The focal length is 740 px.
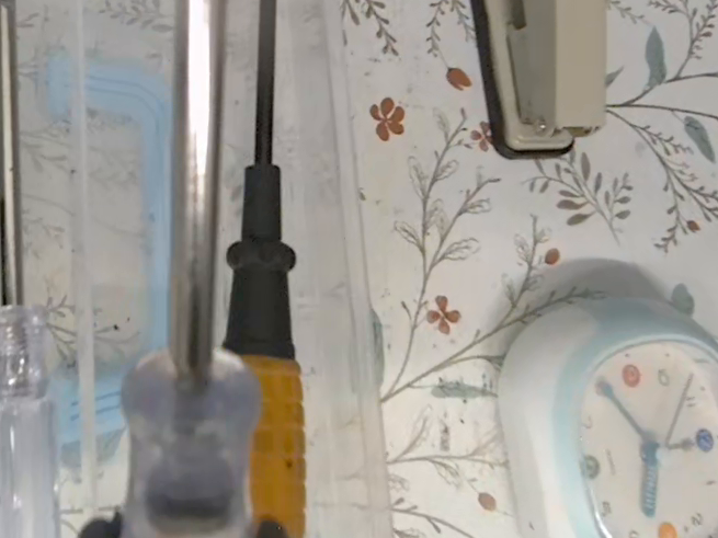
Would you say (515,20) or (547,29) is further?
(515,20)

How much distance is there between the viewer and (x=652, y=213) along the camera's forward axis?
1.224 ft

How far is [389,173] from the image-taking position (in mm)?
320

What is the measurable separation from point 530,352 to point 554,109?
0.090m

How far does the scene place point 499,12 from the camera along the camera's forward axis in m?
0.337

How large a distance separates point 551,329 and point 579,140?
90 millimetres

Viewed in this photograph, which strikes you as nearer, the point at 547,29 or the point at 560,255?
the point at 547,29

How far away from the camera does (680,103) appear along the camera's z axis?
38.5 cm

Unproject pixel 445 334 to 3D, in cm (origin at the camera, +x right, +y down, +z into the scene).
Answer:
(3.1, 2.3, 32.6)

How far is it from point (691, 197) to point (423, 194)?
0.135m

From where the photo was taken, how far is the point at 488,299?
0.336 meters

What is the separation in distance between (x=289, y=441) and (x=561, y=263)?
0.216 m

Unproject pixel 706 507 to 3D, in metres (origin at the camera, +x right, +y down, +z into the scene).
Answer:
(0.125, 0.080, 0.334)

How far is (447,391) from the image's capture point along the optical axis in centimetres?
32.5

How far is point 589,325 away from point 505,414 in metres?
0.045

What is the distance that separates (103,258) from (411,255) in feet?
0.418

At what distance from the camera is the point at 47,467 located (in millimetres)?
150

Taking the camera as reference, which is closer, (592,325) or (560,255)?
(592,325)

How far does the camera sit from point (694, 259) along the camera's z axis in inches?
14.95

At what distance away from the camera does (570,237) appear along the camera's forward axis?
1.162 feet

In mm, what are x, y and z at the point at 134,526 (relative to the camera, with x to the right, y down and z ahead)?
(-27, 28, 88)
